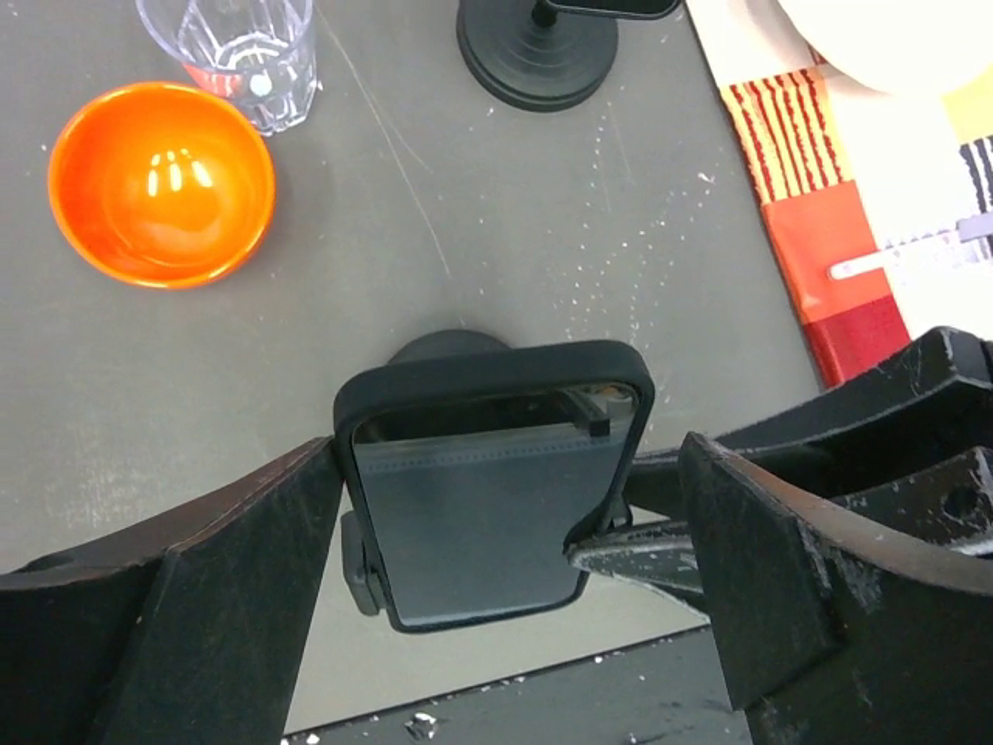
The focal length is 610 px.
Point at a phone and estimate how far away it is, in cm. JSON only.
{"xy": [489, 475], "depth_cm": 16.0}
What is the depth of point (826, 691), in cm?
8.0
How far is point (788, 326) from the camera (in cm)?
44.3
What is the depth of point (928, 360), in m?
0.156
